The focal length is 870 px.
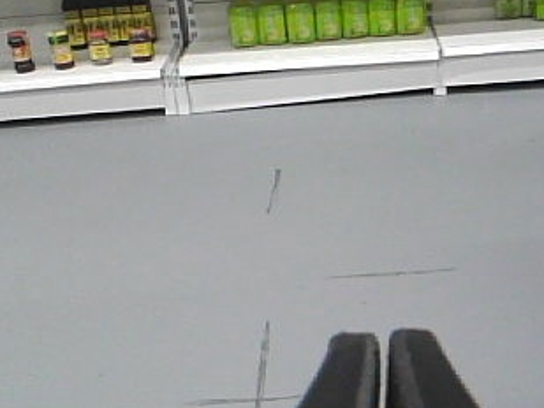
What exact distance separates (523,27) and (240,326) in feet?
5.942

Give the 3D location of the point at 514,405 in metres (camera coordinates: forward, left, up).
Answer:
(1.498, -0.422, -0.354)

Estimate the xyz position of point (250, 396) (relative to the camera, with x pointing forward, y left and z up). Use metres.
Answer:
(1.624, 0.038, -0.353)

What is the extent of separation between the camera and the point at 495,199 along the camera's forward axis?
221.6 centimetres

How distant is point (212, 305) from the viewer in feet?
6.322

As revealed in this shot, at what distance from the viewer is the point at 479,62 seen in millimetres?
2929

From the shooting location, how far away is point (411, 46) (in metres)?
3.001

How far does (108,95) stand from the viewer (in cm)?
305.3

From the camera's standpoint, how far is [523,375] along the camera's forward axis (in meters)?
1.568

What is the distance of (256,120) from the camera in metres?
2.931

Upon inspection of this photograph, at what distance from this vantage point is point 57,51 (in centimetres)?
310.3

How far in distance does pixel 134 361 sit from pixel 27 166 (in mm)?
1183

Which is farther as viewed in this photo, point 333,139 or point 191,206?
point 333,139

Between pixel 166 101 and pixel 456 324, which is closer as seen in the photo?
pixel 456 324

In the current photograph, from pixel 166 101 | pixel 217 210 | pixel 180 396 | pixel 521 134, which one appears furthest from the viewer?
pixel 166 101

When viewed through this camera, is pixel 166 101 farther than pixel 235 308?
Yes

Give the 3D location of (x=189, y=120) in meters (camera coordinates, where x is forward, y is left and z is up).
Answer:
(2.994, 0.279, 0.283)

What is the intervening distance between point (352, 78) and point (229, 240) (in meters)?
1.029

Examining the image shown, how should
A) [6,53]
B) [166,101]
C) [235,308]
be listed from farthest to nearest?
[6,53], [166,101], [235,308]

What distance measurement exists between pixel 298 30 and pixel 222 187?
0.887 meters

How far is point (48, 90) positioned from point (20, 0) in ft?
1.596

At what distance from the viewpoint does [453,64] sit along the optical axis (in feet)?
9.630

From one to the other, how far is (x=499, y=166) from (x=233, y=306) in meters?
0.930
